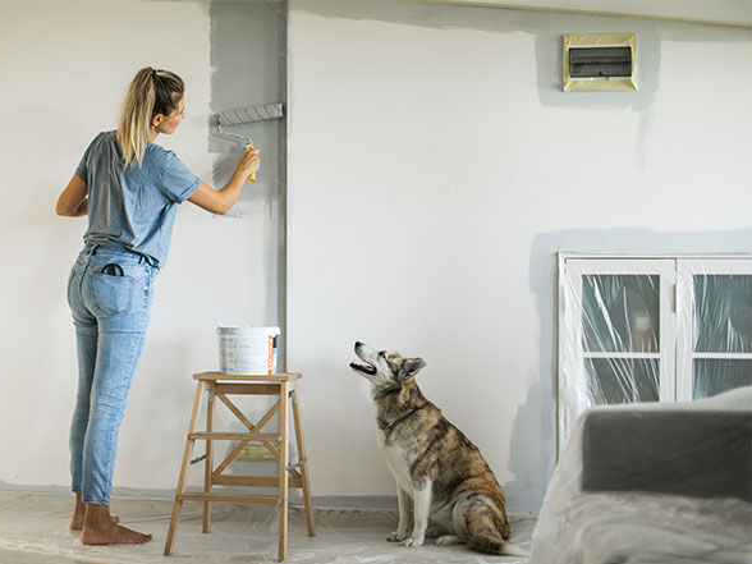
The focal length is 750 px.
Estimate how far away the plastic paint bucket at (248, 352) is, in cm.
254.1
